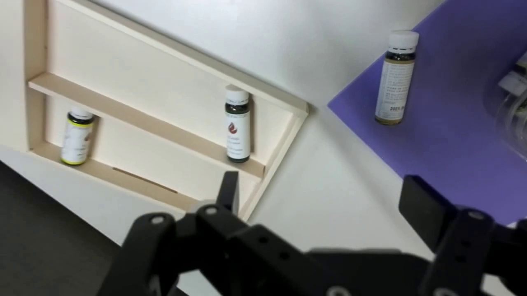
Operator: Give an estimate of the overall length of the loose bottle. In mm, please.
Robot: Approximately 83 mm.
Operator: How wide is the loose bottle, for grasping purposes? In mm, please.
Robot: Approximately 25 mm.
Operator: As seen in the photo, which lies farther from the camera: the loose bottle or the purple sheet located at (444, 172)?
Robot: The purple sheet.
